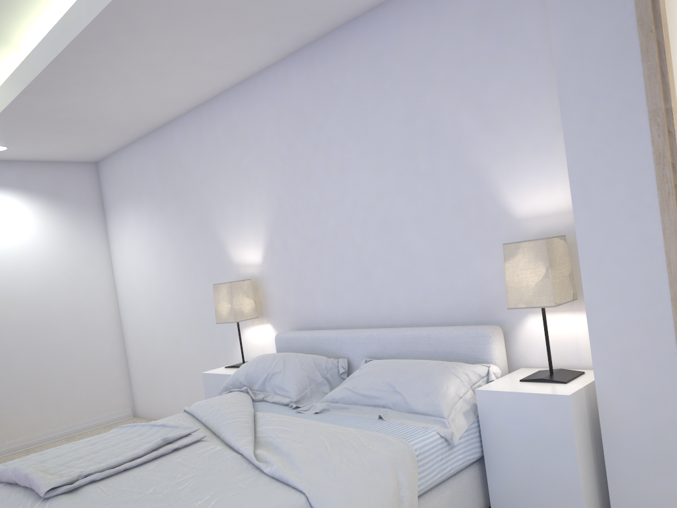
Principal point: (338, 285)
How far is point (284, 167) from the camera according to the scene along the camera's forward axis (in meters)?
3.73

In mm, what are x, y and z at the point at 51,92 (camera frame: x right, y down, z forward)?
(-1780, -1197, 3628)

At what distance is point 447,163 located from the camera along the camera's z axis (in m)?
2.87

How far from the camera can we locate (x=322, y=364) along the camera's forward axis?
3239 mm

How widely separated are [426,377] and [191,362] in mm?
2824

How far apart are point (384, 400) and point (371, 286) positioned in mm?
864

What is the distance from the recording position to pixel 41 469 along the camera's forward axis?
2.34 m

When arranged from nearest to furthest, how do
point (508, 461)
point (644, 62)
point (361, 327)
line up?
point (644, 62) < point (508, 461) < point (361, 327)

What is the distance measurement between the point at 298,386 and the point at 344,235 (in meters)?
0.93

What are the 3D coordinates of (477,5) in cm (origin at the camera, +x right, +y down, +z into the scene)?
(63, -127, 266)

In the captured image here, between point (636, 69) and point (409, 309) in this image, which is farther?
point (409, 309)

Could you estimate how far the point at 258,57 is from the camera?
355 cm

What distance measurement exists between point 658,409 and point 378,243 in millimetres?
1647

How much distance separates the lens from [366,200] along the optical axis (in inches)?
129

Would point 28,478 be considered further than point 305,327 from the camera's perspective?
No

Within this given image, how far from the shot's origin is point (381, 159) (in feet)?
10.4

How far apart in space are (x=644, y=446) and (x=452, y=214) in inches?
52.4

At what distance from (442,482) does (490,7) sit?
2.06 meters

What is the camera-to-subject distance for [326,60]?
3.35 meters

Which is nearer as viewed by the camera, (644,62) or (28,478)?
(644,62)

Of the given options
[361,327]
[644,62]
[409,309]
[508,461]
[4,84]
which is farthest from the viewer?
[4,84]

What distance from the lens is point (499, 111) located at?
265cm

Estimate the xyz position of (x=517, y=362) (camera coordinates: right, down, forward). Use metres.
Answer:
(0.84, 0.36, 2.74)
